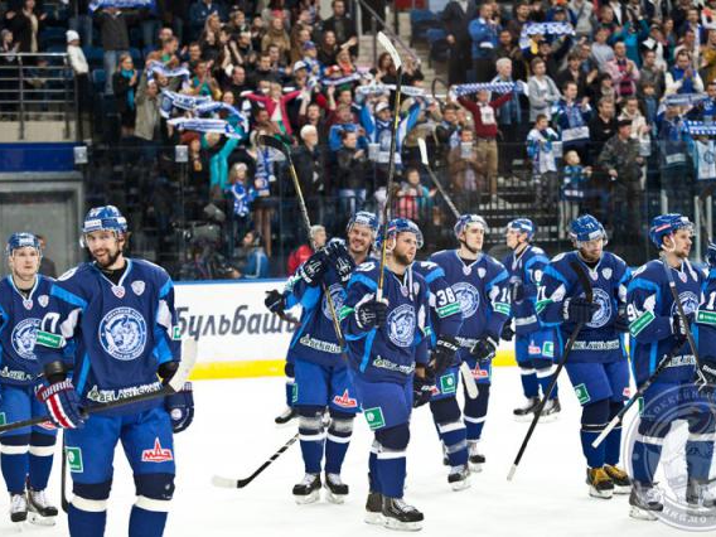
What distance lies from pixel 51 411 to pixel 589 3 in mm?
22752

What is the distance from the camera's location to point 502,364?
2548 centimetres

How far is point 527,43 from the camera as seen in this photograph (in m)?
29.7

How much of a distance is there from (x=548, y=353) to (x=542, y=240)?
730 centimetres

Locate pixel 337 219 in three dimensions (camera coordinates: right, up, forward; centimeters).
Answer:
(-19, 45, 2433)

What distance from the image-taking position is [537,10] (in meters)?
30.8

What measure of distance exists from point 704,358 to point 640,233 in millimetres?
14369

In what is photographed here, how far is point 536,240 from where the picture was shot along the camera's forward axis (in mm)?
25584

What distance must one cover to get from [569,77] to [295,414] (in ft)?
35.2

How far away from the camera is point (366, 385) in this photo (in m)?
12.9

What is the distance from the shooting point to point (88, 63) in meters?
28.2

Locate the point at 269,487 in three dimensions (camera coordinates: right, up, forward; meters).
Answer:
(-0.51, -1.27, 15.16)

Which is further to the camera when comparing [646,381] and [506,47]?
[506,47]

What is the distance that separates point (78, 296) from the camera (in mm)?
10408

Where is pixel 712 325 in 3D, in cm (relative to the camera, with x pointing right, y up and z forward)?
(157, -25, 1157)

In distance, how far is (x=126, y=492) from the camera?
1509cm

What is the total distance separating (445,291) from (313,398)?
974 mm

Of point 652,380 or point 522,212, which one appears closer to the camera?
point 652,380

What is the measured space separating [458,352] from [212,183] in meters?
9.14

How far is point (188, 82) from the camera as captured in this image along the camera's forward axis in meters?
25.9
